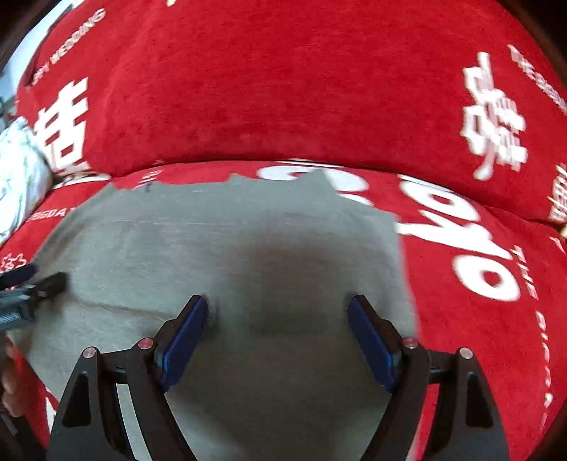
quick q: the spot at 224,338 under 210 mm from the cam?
yes
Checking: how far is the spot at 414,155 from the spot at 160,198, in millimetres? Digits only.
330
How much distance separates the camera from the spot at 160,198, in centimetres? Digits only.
23.0
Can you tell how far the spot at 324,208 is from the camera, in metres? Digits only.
0.188
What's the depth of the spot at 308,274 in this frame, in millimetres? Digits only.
142
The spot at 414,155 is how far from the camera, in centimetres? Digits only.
23.5
